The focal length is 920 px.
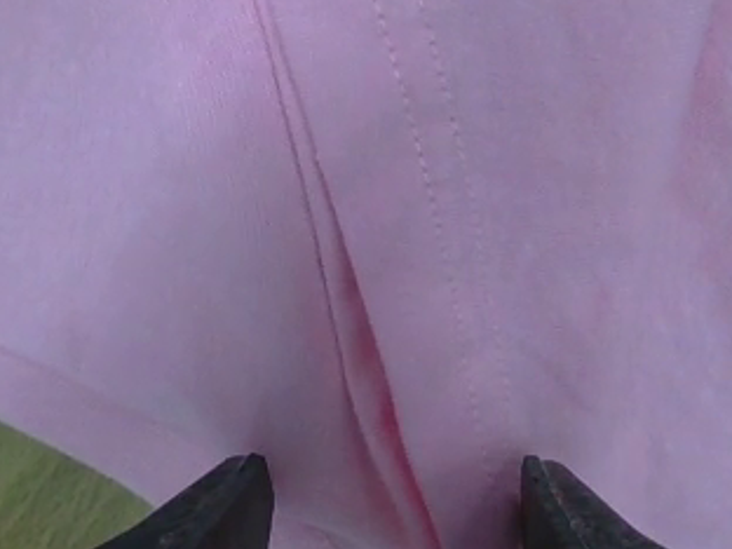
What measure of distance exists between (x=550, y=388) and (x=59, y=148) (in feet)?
0.294

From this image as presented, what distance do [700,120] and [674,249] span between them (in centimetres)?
2.1

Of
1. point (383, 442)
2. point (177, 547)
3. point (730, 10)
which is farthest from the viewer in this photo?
point (383, 442)

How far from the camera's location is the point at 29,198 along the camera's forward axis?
154mm

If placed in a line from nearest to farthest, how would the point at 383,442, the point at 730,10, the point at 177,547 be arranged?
the point at 177,547
the point at 730,10
the point at 383,442

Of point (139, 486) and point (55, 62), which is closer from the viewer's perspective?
point (55, 62)

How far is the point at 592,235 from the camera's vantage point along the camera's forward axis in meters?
0.149

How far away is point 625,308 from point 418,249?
0.119 ft

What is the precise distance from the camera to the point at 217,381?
0.161 meters

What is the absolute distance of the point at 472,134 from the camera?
0.146 meters

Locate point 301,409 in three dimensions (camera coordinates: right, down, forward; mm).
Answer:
(-11, 24, 162)

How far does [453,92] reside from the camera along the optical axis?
14.4 centimetres

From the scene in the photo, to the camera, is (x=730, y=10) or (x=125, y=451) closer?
(x=730, y=10)

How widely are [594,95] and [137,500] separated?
0.112 metres

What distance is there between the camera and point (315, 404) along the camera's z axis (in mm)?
161

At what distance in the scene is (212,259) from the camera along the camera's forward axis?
0.155 m

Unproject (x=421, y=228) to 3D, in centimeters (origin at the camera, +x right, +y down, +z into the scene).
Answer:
(0.9, -0.7, 15.1)

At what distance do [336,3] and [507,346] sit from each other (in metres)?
0.061

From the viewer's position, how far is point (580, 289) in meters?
0.152

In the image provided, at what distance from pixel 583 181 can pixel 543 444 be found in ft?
0.153

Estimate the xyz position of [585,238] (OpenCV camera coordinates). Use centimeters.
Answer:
(3.6, -0.6, 15.0)

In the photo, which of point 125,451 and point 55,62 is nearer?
point 55,62

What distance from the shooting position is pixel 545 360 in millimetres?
155
